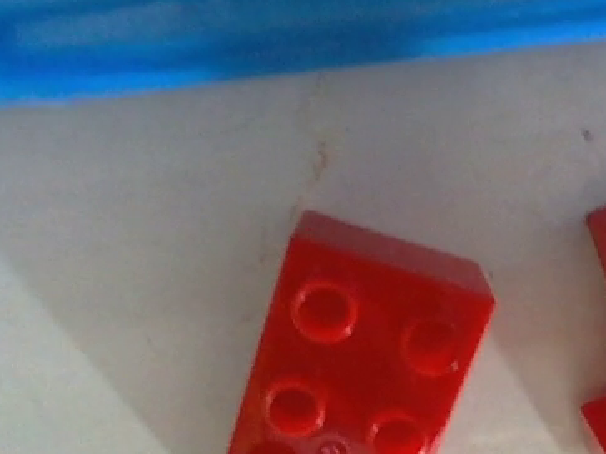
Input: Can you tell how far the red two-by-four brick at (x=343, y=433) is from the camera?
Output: 9.8 centimeters.
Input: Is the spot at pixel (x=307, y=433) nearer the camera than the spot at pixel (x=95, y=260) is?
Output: Yep.
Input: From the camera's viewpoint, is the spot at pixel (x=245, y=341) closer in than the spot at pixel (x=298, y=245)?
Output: Nope.
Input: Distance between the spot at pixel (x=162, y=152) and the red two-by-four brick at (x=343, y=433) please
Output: 5.5 centimeters.
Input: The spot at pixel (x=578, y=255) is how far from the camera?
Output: 10.8 centimeters.
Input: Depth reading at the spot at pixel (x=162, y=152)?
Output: 11.2 centimeters.
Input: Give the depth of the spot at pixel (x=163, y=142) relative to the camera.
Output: 11.2 centimeters.
